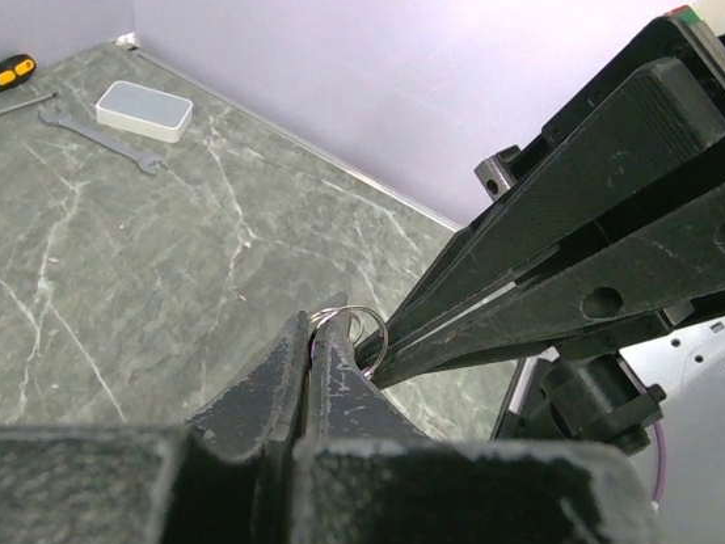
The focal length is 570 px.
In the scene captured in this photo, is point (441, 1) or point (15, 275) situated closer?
point (15, 275)

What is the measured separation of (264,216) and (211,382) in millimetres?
224

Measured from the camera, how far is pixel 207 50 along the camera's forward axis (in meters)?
0.802

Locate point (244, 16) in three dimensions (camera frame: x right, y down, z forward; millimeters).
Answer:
(-158, -342, 743)

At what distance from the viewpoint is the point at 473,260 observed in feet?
0.504

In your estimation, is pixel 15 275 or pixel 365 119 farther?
pixel 365 119

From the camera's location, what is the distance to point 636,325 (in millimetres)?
172

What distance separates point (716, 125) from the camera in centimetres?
11.9

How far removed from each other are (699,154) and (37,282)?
21.68 inches

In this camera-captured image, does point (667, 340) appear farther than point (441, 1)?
No

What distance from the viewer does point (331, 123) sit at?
30.89 inches

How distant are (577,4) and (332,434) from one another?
2.019 feet

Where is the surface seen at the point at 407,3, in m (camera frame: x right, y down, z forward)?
(0.050, -0.307, 0.641)

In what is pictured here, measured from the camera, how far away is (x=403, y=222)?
717 mm

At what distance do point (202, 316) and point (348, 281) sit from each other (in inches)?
6.50

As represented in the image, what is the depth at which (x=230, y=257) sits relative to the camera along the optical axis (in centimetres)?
60.4

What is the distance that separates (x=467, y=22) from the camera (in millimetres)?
626

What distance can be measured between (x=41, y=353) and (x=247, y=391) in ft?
1.530

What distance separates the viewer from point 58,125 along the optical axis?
2.159 feet

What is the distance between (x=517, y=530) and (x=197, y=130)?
0.754 metres

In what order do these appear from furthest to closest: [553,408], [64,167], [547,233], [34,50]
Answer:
[34,50], [64,167], [553,408], [547,233]

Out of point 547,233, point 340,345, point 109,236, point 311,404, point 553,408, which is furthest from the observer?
point 109,236

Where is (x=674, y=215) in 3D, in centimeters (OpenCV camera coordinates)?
(6.9, -1.2, 12.6)
